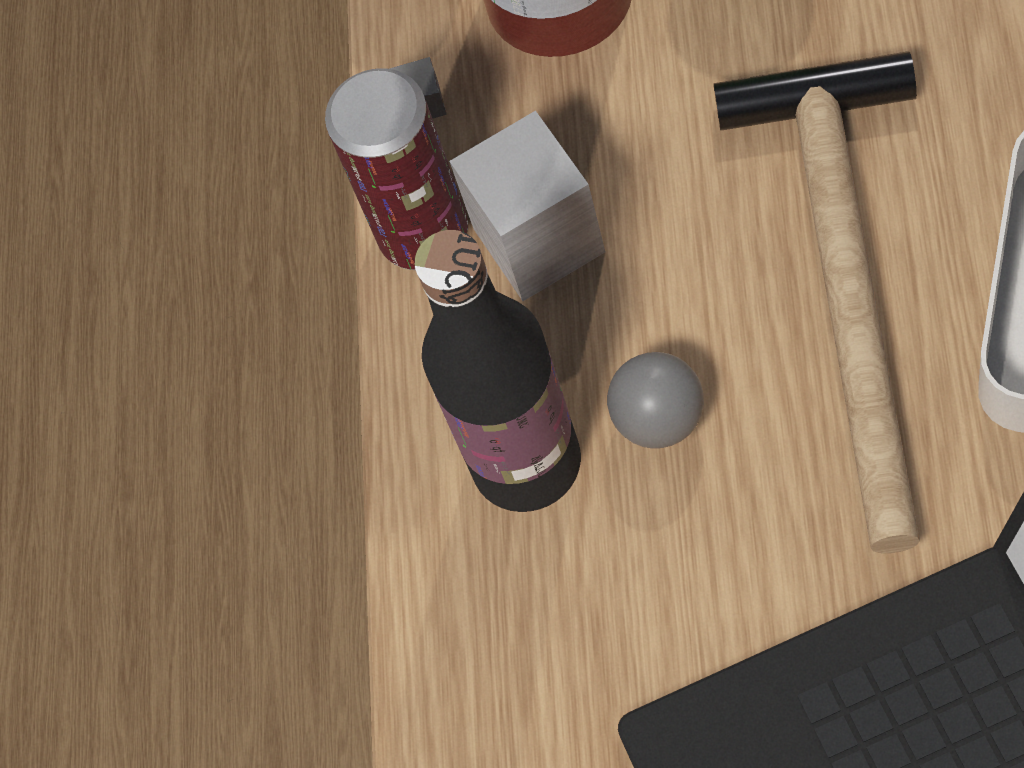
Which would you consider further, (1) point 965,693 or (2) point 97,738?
(2) point 97,738

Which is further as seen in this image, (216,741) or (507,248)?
(216,741)

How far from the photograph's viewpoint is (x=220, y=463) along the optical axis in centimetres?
211.8

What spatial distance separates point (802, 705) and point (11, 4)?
1.553 m

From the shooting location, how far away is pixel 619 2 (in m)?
1.291

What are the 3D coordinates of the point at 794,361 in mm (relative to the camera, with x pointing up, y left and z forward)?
(12, -152, 1199)

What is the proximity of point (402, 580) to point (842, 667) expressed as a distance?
9.29 inches

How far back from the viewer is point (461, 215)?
1.242 meters

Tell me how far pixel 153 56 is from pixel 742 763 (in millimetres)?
1422

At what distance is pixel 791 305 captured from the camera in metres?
1.213

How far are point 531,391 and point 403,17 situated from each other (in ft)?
1.148

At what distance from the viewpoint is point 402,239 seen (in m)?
1.221

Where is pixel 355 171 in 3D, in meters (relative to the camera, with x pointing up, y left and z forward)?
(0.111, 0.081, 1.163)

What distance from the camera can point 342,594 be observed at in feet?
6.700

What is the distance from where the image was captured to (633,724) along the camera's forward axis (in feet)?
3.665

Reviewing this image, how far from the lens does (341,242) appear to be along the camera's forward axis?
219.8 cm

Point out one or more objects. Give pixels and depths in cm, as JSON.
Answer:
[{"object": "can", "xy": [394, 161], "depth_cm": 114.8}, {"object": "bottle", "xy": [494, 380], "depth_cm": 105.2}]

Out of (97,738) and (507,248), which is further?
(97,738)
